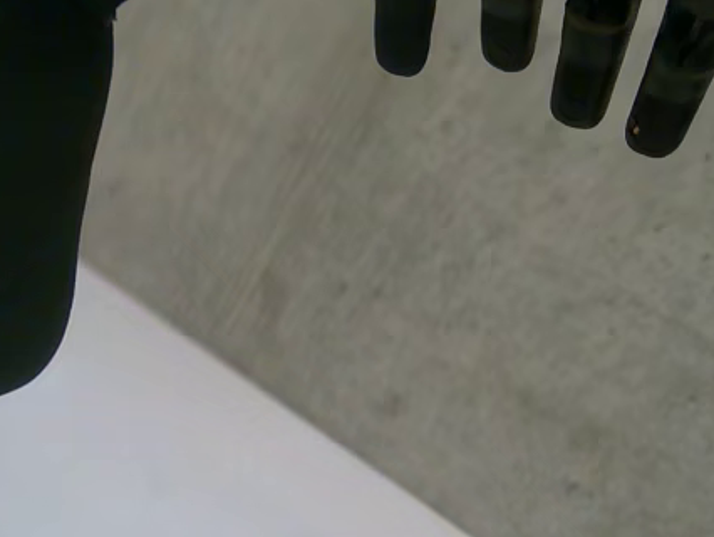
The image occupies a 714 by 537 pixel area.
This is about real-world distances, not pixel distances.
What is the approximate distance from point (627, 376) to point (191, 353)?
1.522 ft

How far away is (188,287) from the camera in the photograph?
0.778m

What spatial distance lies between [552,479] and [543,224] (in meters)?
0.259

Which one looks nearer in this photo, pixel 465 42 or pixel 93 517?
pixel 93 517

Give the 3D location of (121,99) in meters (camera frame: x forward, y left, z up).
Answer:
(0.795, 0.277, 0.198)

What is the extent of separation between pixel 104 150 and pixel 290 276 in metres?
0.282

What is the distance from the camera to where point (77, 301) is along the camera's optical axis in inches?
28.38

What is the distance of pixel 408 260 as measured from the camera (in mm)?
696

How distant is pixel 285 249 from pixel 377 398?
19.3 cm

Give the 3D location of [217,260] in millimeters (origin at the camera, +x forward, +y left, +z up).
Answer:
(765, 160, 8)

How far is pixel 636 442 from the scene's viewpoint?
633 millimetres

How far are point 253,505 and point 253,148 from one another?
0.388 meters

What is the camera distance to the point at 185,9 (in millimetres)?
764

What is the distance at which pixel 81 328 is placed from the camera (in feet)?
2.202

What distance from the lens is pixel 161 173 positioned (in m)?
0.782

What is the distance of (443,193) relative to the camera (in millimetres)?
681

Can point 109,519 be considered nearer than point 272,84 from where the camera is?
Yes

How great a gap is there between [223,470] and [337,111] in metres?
0.383

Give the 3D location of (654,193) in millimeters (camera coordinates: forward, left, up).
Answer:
(620, -282, 71)

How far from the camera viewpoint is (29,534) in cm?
40.6

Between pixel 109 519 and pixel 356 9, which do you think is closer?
pixel 109 519
